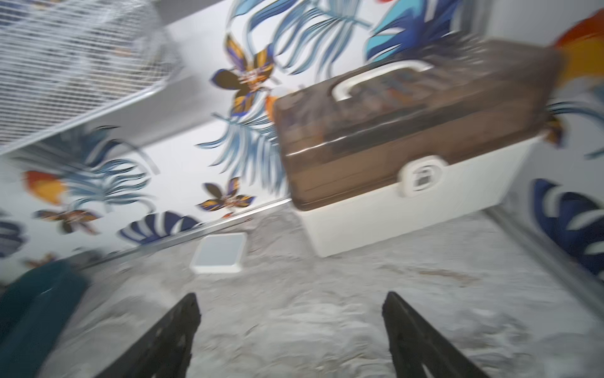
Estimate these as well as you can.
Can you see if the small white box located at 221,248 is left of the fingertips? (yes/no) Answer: Yes.
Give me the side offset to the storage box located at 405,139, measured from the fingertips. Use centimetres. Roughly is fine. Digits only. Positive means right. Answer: +13
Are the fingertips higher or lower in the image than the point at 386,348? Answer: Higher.
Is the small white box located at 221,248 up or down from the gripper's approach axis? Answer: down
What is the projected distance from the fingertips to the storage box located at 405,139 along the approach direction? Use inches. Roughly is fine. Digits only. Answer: 7
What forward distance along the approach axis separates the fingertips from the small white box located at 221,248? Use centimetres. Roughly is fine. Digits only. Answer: 26
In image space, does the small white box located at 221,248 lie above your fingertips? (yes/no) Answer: Yes.
